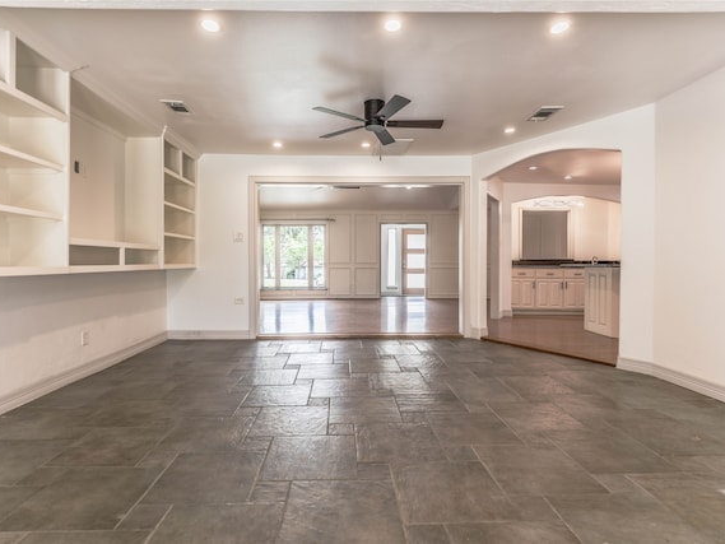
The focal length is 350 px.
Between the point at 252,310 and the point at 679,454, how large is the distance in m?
4.31

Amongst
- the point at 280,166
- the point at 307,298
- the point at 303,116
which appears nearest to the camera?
the point at 303,116

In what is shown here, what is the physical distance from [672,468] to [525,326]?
12.9ft

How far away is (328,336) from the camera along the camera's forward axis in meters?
4.83

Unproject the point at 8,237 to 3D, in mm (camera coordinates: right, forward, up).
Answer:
(-2440, 2329, 237)

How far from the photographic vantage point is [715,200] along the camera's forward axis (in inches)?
113

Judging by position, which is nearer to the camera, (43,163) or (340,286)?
(43,163)

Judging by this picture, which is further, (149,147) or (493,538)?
(149,147)

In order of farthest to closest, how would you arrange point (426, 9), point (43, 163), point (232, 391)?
1. point (232, 391)
2. point (43, 163)
3. point (426, 9)

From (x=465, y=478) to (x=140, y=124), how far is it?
4.02 meters

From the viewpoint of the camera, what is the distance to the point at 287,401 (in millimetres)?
2624

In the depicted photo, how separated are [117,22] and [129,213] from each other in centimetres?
219

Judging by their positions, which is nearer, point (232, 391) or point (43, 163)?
point (43, 163)

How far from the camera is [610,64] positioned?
2.64 meters

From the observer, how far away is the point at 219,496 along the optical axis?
60.9 inches

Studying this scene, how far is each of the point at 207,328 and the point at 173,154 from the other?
226cm

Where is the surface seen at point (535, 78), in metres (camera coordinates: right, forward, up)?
(1.34, 2.82, 1.51)

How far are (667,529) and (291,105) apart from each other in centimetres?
357

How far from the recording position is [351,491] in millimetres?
1614

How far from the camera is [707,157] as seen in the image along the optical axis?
2.92m

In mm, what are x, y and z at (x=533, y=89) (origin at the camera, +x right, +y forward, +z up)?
(1415, 3014, 1519)

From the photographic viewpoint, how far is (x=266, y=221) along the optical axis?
998 centimetres

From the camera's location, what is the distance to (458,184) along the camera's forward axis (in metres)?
5.02
